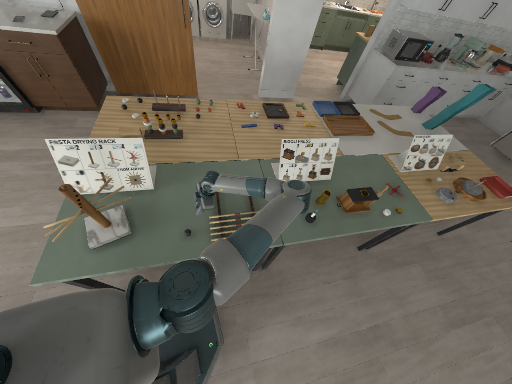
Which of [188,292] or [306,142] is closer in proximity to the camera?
[188,292]

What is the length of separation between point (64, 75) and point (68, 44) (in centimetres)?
32.3

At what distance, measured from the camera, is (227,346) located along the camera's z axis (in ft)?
4.50

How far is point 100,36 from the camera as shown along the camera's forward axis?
2.29 metres

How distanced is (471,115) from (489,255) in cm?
393.2

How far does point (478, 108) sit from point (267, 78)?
4635 mm

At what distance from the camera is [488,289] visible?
1946mm

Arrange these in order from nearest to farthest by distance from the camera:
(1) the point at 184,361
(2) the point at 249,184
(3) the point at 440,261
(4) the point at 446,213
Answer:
(2) the point at 249,184 < (1) the point at 184,361 < (4) the point at 446,213 < (3) the point at 440,261

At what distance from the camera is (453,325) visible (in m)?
1.69

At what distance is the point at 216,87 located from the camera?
133.37 inches

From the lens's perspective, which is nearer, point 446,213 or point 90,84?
point 446,213

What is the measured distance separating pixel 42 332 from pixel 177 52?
3243 mm

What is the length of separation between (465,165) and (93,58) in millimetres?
4437

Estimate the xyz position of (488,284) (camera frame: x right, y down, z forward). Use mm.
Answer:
(2458, 978, 1979)

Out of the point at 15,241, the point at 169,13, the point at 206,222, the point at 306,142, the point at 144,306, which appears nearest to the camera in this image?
the point at 144,306

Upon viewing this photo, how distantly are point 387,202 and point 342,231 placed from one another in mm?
493

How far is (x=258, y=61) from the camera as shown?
4.31 m

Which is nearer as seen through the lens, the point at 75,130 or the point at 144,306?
the point at 144,306

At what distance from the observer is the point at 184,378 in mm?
698

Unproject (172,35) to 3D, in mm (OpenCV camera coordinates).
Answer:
(-1082, -2027, 2424)

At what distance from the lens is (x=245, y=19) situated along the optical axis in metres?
4.96

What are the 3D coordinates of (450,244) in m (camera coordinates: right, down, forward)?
(2.285, 0.617, 2.199)

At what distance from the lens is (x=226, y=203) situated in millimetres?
1153
